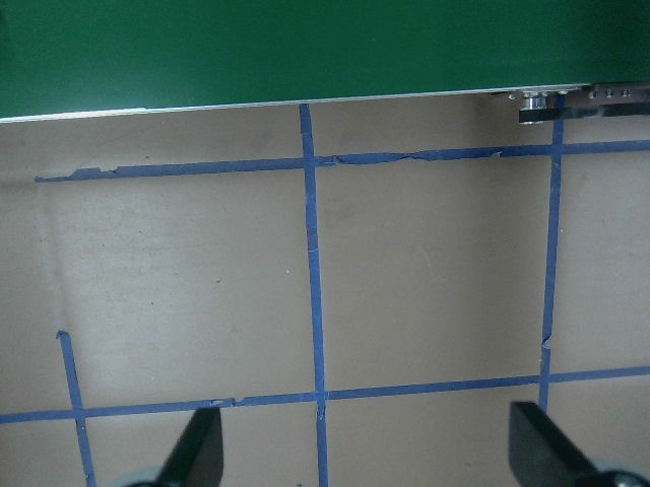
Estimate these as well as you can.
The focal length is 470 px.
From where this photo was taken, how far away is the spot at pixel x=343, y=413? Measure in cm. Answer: 49.9 cm
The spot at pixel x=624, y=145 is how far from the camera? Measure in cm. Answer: 45.6 cm
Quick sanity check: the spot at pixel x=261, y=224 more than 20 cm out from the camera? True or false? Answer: true
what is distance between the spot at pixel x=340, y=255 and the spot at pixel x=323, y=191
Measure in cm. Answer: 6.5 cm
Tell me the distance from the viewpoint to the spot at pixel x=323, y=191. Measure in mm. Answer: 449 mm
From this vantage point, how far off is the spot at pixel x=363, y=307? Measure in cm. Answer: 47.5 cm
